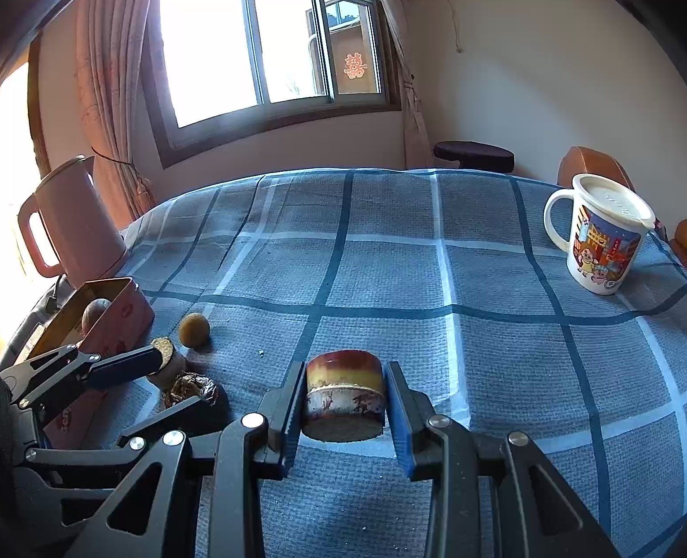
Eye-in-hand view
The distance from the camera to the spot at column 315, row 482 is 0.11 m.
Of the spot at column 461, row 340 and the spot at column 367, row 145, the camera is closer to the spot at column 461, row 340.
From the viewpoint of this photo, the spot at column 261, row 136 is 1.21 m away.
